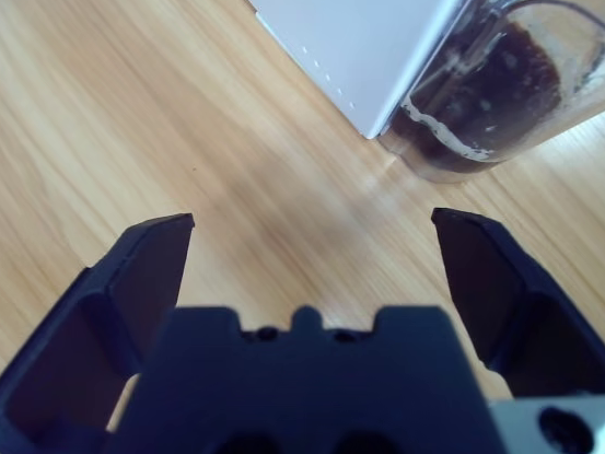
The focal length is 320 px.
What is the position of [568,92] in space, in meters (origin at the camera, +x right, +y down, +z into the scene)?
(0.093, -0.047, 0.111)

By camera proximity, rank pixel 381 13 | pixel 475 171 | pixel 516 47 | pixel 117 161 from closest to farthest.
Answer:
pixel 516 47 → pixel 381 13 → pixel 475 171 → pixel 117 161

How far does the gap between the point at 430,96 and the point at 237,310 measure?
0.540 ft

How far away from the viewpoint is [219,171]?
220 mm

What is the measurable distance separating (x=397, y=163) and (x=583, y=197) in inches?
5.37

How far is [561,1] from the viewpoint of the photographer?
8.8 centimetres

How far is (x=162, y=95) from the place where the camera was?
8.88 inches

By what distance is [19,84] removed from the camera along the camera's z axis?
0.730ft

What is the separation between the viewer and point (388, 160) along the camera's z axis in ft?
0.743

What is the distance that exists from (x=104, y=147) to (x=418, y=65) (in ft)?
0.655

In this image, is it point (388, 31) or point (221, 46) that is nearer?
point (388, 31)

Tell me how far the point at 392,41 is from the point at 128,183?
0.179 meters

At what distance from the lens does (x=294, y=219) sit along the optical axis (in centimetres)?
21.8

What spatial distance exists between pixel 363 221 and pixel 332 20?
118 millimetres

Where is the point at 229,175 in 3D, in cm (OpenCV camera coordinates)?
(-4.9, -3.5, 22.0)

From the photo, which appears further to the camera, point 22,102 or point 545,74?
point 22,102

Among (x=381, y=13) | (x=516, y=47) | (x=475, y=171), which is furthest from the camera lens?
(x=475, y=171)

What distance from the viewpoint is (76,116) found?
221 mm

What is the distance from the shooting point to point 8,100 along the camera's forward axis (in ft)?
0.724

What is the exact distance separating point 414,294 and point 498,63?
5.62 inches

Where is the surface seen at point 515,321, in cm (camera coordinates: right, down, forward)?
(5.1, 2.3, 7.7)

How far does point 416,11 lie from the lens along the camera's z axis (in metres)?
0.121

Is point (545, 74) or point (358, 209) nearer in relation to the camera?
point (545, 74)
